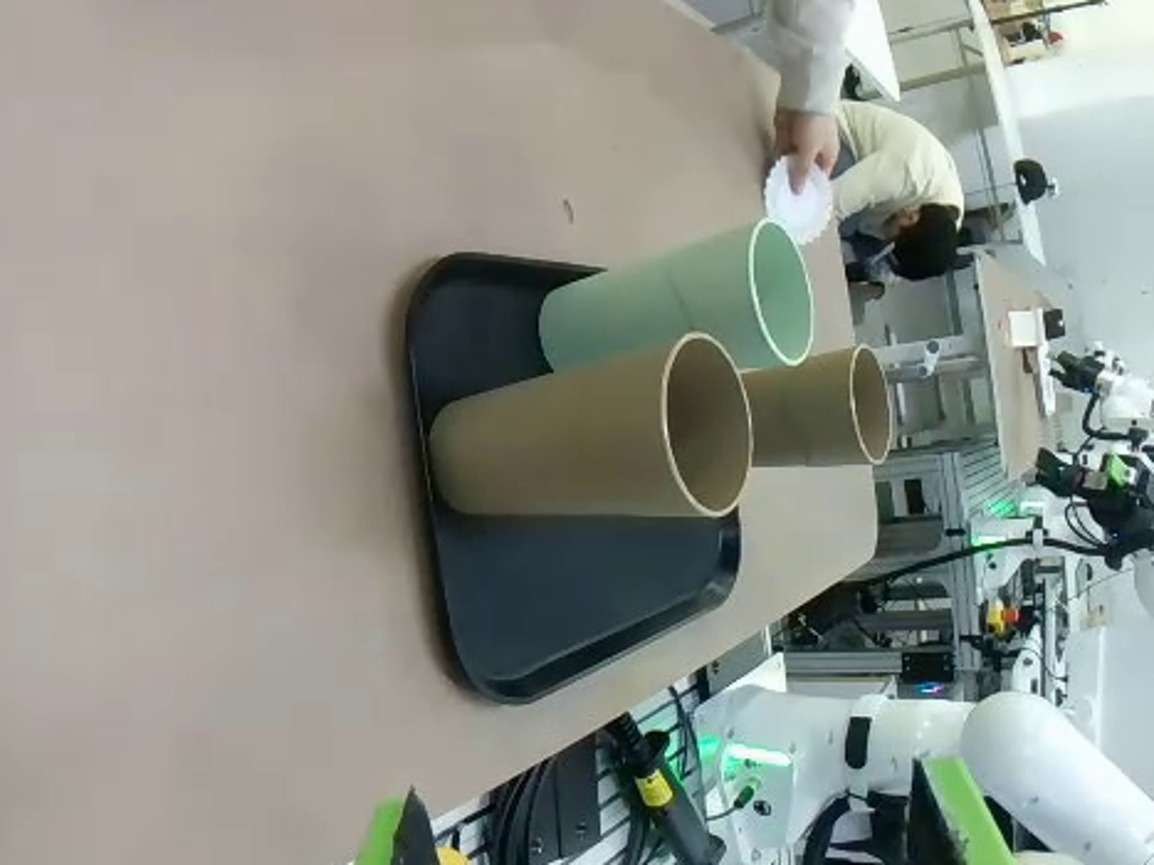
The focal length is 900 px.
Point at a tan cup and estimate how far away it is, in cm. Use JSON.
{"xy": [633, 433], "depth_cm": 39.1}
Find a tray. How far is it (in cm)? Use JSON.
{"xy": [544, 599], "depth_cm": 54.9}
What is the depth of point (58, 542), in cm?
30.1
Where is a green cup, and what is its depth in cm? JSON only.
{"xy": [737, 285], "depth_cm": 47.8}
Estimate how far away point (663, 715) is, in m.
0.915
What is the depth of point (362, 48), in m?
0.456
